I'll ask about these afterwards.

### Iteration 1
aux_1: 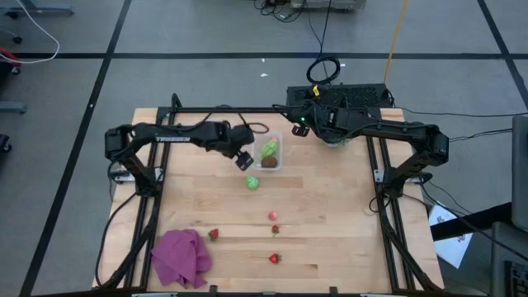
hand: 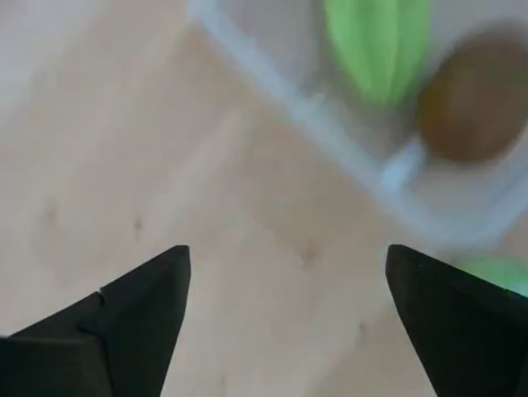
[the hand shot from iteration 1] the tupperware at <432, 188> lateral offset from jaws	3.4 inches right

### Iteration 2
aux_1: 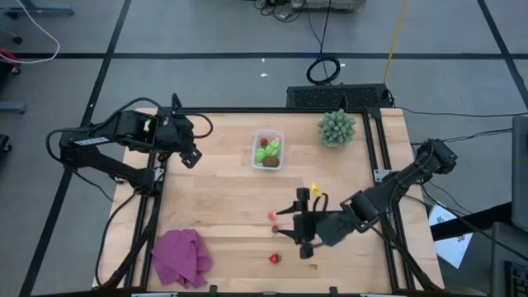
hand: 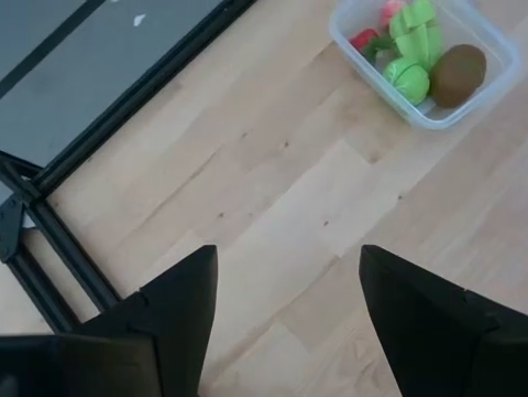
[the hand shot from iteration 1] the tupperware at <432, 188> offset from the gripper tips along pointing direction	3.5 inches
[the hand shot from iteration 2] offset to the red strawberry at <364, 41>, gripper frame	4.2 inches right, 3.5 inches up and 13.2 inches forward
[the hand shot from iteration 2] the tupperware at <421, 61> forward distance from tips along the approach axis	11.9 inches
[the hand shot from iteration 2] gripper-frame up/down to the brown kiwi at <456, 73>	2.2 inches up
